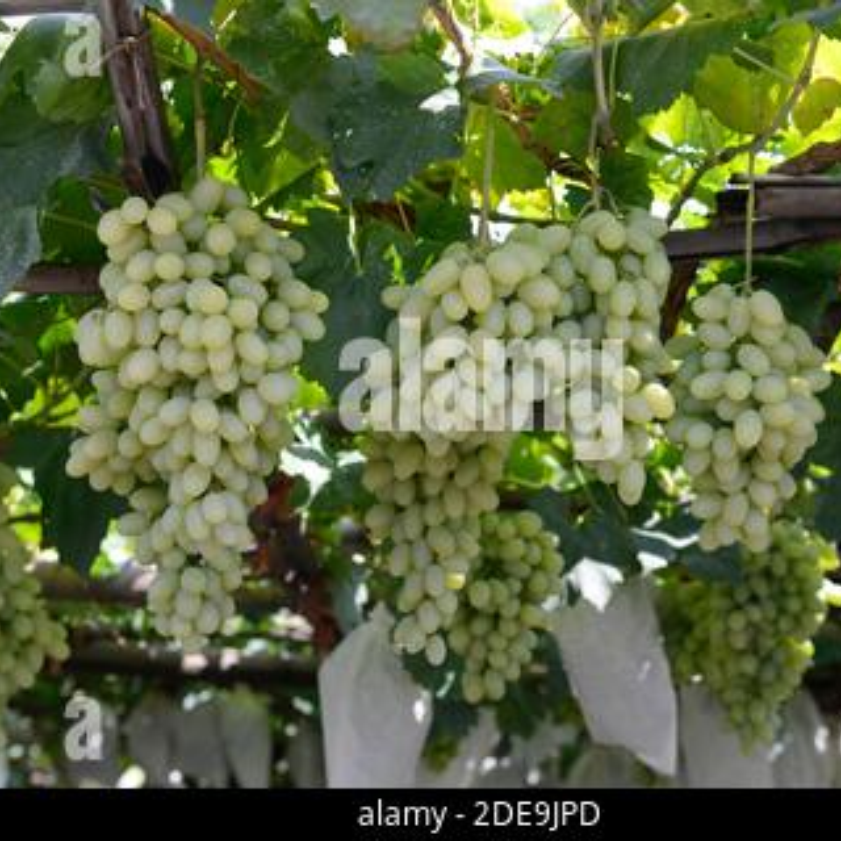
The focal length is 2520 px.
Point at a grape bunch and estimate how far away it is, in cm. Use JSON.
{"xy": [193, 390], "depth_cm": 152.1}
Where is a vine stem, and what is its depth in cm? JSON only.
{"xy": [755, 140], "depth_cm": 165.7}
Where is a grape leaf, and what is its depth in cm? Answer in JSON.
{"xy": [655, 61], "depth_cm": 165.1}
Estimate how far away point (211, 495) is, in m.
1.508
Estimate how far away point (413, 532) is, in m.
1.736
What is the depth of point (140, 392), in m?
1.521
